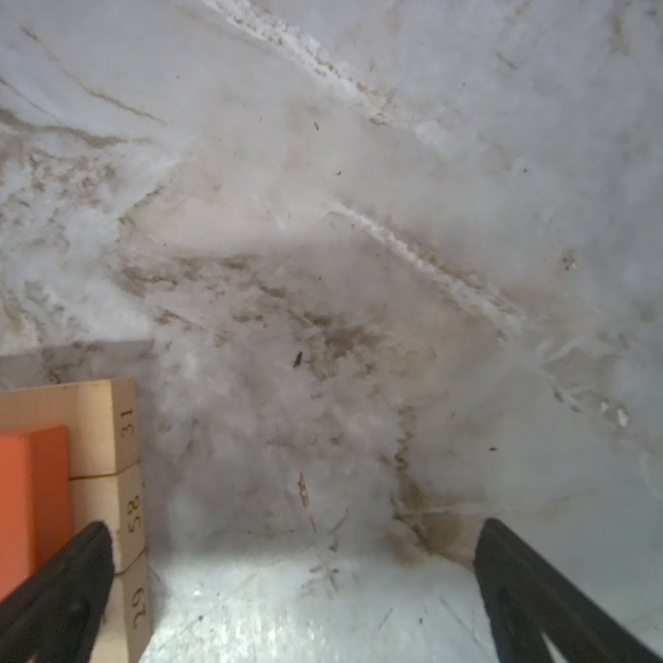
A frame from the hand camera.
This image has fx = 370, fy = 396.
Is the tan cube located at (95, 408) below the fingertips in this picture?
No.
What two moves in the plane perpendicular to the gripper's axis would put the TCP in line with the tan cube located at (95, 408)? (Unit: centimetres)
Move 5.5 cm to the left and 2.2 cm up to align with the tan cube located at (95, 408).
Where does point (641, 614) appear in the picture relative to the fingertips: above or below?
In the picture, point (641, 614) is below the fingertips.
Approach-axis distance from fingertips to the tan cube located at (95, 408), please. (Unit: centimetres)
I'd say 2.3 cm.
